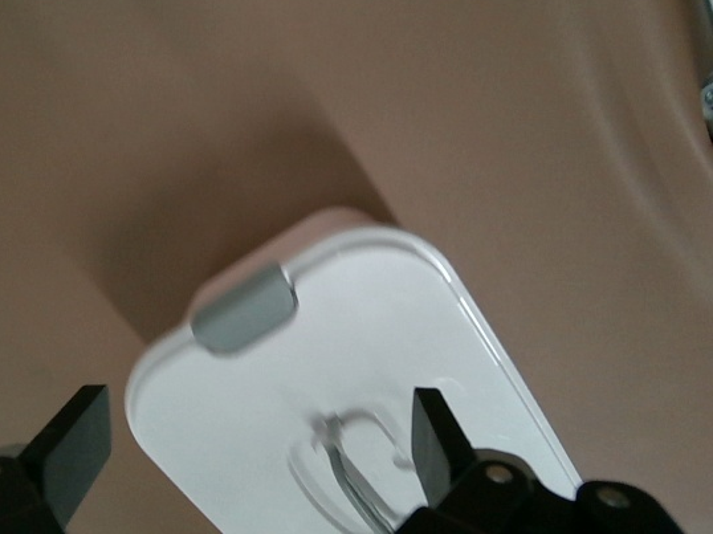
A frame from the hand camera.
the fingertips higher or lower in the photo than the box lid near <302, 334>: Lower.
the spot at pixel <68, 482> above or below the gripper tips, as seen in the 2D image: Below.
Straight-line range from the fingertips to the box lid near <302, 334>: 6 inches.
